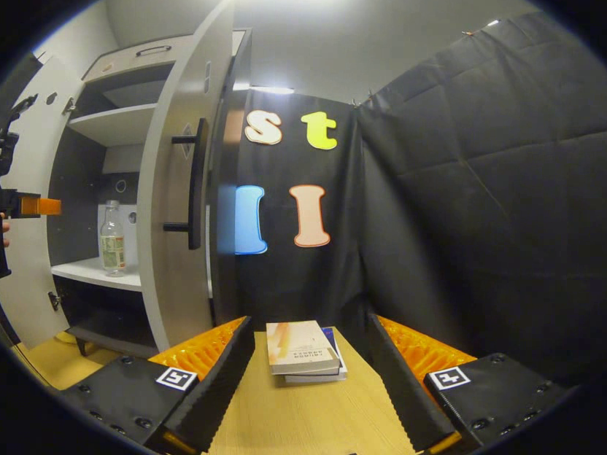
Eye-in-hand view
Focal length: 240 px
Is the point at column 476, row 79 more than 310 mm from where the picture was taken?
yes
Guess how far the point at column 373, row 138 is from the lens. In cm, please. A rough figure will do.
107
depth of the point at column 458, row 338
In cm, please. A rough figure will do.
58
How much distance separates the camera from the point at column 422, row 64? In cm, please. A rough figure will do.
68
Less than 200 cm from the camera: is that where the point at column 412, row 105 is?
yes
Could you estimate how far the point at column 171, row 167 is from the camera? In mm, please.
209
